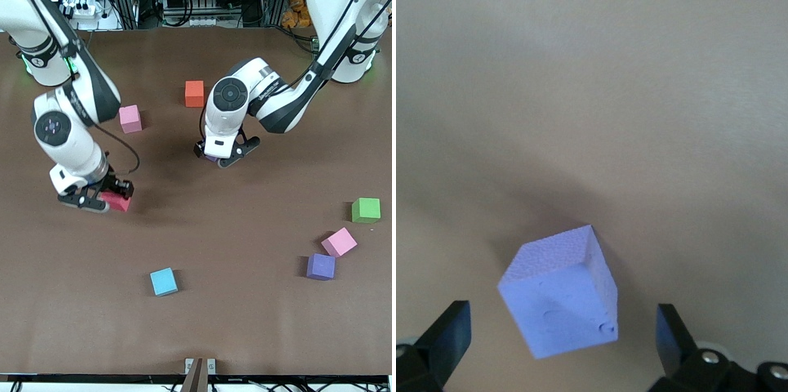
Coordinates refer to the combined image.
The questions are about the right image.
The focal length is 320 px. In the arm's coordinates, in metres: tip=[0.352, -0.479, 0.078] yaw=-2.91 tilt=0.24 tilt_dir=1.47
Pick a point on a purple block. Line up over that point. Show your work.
Purple block: at (561, 297)
Going straight down, the gripper lands at: (570, 288)
Offset right in the image ≈ -0.006 m
Offset up in the image ≈ -0.007 m
Image right, in the arm's axes = (cos(yaw), sin(yaw)) = (cos(-2.91), sin(-2.91)) = (-0.973, -0.230)
Image up, in the arm's axes = (-sin(yaw), cos(yaw)) = (0.230, -0.973)
Move = offset right · image right + offset up · image up = -0.006 · (-0.973, -0.230) + (-0.007) · (0.230, -0.973) = (0.004, 0.008) m
Target = tip + move = (0.352, -0.479) + (0.004, 0.008) = (0.356, -0.471) m
Distance to move = √(0.004² + 0.008²) = 0.009 m
Already lined up (within 0.02 m)? 0.009 < 0.02, so yes
